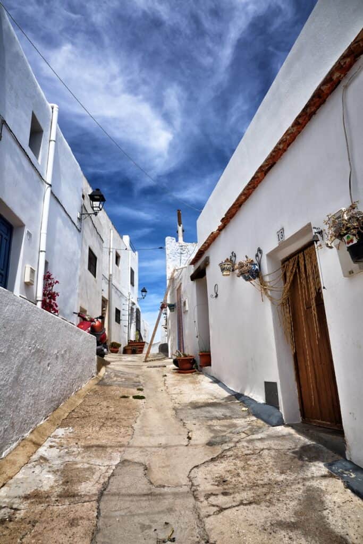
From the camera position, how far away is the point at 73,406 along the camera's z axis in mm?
4414

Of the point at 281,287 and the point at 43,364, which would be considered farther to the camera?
the point at 281,287

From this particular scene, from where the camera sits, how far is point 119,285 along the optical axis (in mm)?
17297

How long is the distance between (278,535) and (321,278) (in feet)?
6.96

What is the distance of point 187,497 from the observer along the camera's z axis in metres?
2.37

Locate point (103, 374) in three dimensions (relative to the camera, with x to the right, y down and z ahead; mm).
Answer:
(-1708, 2248, 7012)

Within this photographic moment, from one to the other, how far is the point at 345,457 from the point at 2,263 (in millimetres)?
5684

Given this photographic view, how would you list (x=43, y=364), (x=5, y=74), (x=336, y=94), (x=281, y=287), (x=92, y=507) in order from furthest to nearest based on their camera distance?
1. (x=5, y=74)
2. (x=281, y=287)
3. (x=43, y=364)
4. (x=336, y=94)
5. (x=92, y=507)

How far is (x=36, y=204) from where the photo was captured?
657 centimetres

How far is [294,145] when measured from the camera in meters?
3.74

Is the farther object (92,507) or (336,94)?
(336,94)

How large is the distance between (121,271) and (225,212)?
12.3 metres

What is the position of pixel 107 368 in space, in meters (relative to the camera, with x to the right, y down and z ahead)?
(-1.85, 2.40, 7.99)

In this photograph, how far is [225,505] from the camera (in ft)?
7.34

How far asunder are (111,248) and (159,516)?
14532 mm

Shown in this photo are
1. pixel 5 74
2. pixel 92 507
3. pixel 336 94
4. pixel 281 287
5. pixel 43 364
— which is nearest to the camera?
pixel 92 507

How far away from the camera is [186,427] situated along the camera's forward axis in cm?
394

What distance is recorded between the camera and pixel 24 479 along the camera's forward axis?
2.50 m

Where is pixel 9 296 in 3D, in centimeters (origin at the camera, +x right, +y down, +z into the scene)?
(-151, 21, 283)

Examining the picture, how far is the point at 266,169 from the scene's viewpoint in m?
4.36

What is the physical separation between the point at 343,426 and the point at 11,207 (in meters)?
5.72

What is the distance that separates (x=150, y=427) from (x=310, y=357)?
6.96 feet

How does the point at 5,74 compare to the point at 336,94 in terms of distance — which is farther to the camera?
the point at 5,74
